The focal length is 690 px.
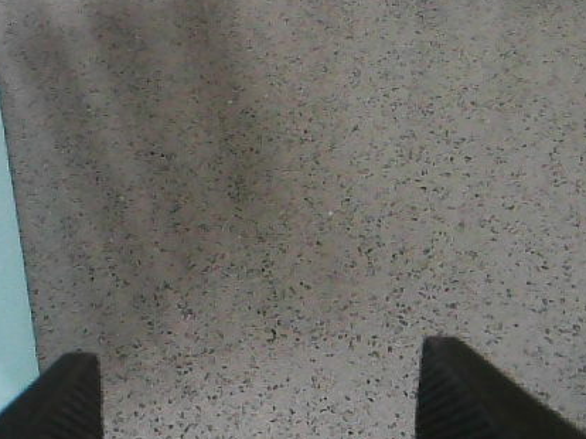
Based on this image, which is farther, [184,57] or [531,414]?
[184,57]

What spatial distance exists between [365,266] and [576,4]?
0.865 feet

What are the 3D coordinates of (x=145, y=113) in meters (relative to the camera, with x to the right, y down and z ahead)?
(-0.097, -0.069, 0.455)

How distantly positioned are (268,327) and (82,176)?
162 millimetres

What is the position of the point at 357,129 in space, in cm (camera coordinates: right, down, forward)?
(4.0, -5.5, 42.7)

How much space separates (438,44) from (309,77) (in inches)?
3.57

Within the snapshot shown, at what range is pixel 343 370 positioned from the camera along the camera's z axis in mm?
327

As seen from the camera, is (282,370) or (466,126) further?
(466,126)

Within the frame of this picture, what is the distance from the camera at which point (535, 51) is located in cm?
45.9

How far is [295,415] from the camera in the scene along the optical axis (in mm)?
315

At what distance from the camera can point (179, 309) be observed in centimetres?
35.6

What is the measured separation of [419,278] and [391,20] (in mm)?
220

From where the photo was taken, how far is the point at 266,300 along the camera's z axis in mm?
354

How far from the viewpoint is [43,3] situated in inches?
21.58

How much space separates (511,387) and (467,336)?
244mm

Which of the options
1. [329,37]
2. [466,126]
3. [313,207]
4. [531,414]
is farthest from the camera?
[329,37]

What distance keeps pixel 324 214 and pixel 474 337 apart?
105 mm

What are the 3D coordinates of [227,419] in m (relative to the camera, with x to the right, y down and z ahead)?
(-0.030, 0.091, 0.316)

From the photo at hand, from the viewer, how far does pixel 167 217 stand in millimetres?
396

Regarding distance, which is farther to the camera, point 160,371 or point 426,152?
point 426,152

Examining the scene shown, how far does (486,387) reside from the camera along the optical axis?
0.096 metres

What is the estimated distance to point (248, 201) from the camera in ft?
1.304

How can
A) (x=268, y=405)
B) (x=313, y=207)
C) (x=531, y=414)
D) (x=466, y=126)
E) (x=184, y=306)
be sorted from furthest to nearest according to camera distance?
1. (x=466, y=126)
2. (x=313, y=207)
3. (x=184, y=306)
4. (x=268, y=405)
5. (x=531, y=414)
